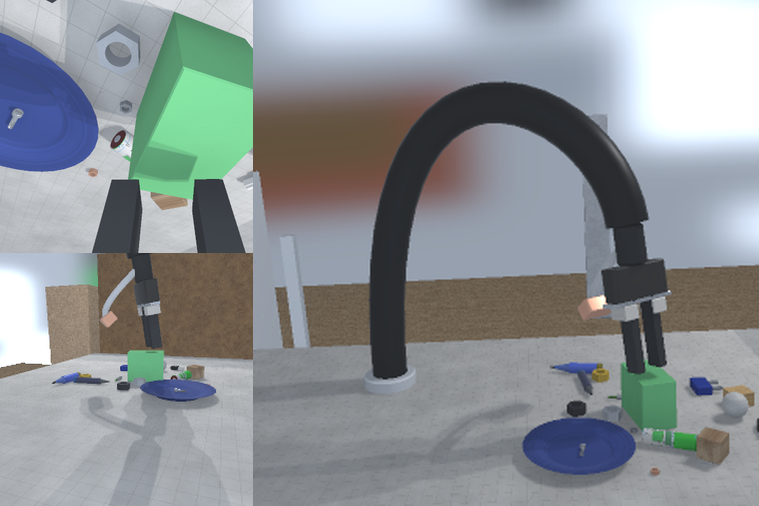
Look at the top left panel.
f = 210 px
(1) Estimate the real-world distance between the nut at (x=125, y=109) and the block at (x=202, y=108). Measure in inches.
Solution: 4.0 inches
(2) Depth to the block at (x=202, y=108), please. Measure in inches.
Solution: 3.3 inches
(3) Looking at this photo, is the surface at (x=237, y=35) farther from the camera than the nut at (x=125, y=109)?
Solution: no
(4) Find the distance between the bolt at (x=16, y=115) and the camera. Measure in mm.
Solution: 186 millimeters
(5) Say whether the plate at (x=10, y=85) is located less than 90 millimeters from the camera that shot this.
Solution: no
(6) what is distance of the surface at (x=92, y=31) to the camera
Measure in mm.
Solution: 139 millimeters
